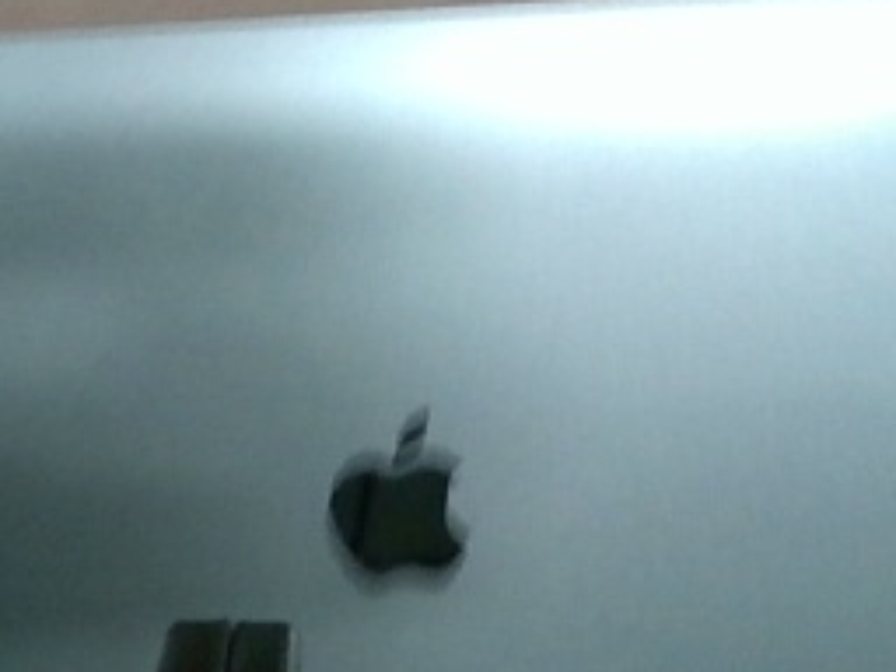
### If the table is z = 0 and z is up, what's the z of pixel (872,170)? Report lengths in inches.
0.0 inches

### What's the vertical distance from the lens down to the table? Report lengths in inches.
11.7 inches

